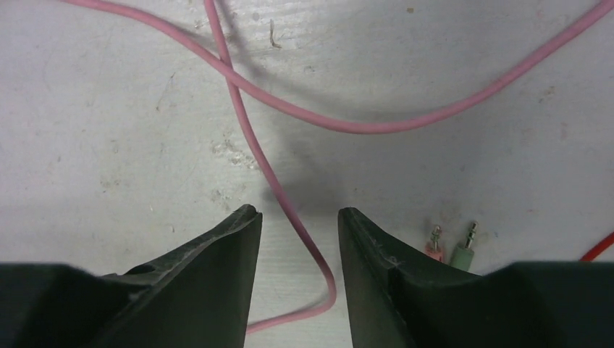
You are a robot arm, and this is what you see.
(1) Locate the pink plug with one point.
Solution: (434,243)
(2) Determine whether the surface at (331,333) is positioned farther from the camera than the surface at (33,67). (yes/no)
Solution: yes
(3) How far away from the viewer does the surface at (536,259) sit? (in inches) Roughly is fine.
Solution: Depth: 6 inches.
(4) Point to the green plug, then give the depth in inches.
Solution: (465,250), 6 inches
